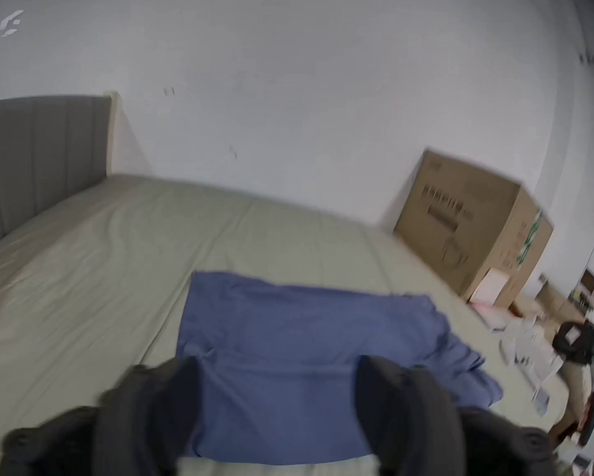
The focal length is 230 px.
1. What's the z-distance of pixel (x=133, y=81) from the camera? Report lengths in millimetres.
approximately 714 millimetres
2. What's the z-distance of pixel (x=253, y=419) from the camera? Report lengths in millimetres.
approximately 217 millimetres
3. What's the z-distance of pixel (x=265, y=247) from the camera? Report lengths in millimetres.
approximately 618 millimetres
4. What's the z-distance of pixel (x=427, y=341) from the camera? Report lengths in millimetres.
approximately 457 millimetres
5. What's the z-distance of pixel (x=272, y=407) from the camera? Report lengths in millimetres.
approximately 240 millimetres
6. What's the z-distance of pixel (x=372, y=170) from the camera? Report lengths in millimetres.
approximately 1116 millimetres
